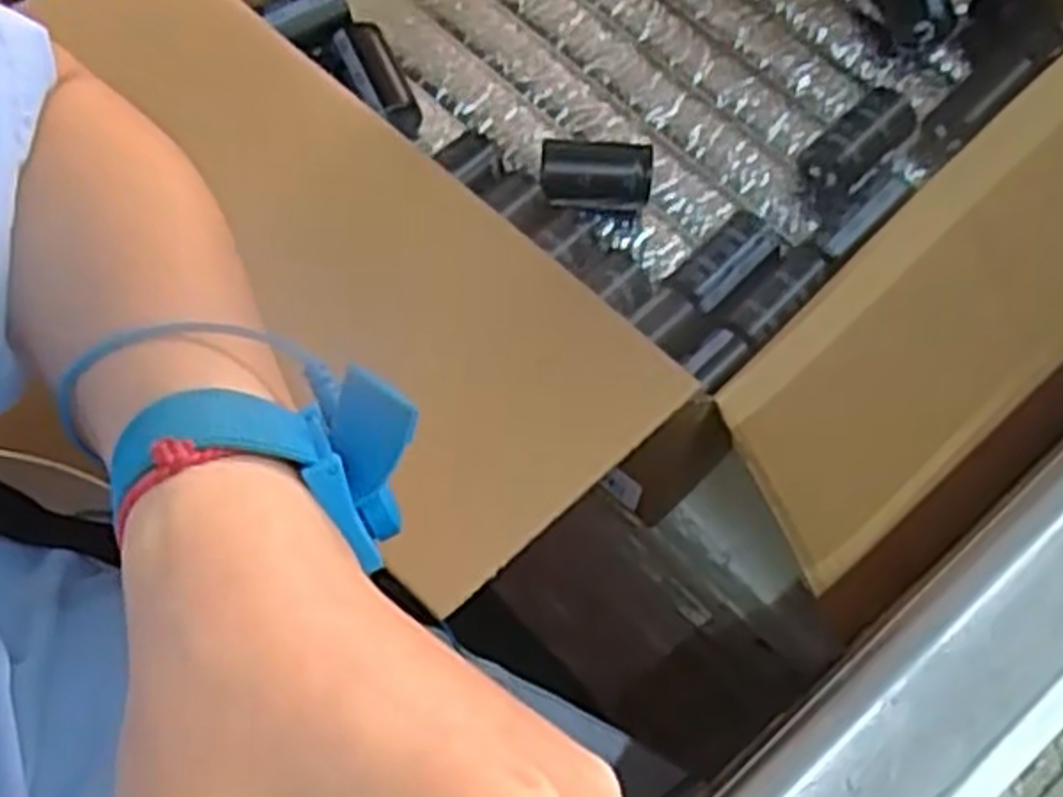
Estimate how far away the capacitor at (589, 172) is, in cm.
50.9
